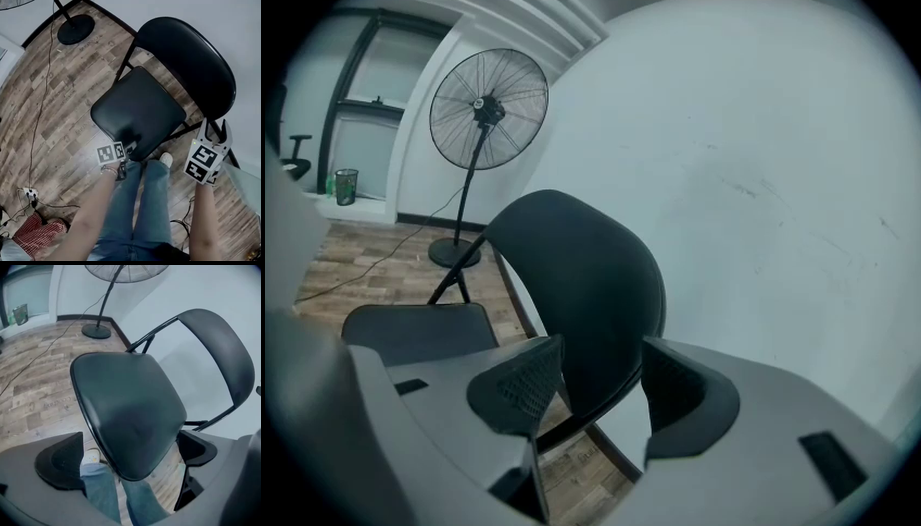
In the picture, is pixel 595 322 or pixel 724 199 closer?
pixel 595 322

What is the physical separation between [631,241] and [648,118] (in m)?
0.560

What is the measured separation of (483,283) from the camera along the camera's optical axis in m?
1.031

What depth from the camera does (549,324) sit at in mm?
180

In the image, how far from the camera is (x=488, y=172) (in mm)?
1232

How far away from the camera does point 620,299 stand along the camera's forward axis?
15.1 cm

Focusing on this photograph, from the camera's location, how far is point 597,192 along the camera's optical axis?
572 mm

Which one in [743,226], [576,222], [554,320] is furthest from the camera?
[743,226]

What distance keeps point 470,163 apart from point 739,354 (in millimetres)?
1536

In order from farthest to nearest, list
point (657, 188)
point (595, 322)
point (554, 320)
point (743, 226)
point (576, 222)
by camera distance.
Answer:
1. point (657, 188)
2. point (743, 226)
3. point (576, 222)
4. point (554, 320)
5. point (595, 322)

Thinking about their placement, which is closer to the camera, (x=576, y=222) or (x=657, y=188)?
(x=576, y=222)

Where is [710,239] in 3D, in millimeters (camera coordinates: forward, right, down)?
(324, 270, -55)

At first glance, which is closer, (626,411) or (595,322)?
(595,322)

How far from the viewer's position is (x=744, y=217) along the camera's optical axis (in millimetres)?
272

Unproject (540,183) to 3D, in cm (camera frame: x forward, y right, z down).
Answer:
(88.4, -31.1, -46.2)

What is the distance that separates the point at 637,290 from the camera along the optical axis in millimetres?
148

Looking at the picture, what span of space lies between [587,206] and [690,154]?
14.53 inches

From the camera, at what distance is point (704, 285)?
0.329m

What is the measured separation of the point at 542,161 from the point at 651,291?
1063 mm

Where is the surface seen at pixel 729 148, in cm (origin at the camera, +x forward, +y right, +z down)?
(28.1, 33.6, -28.4)

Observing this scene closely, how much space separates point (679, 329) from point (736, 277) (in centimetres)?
18.1

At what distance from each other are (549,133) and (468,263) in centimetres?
107.2

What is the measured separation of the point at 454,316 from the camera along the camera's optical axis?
0.387 meters
